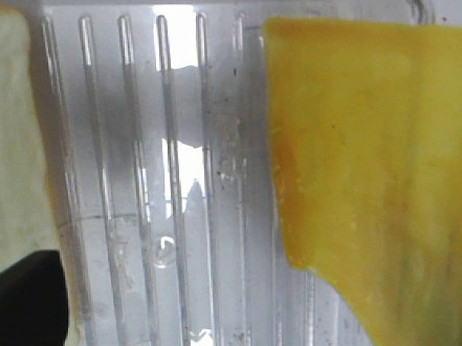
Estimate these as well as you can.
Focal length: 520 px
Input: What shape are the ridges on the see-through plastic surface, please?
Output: Long, narrow and straight
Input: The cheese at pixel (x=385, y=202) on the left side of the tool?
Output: no
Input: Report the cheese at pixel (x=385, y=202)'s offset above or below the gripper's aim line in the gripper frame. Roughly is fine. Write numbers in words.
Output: up by two centimetres
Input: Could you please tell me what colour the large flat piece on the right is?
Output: Yellow-orange
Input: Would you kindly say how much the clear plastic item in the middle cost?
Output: Sorry, the photo can't show that
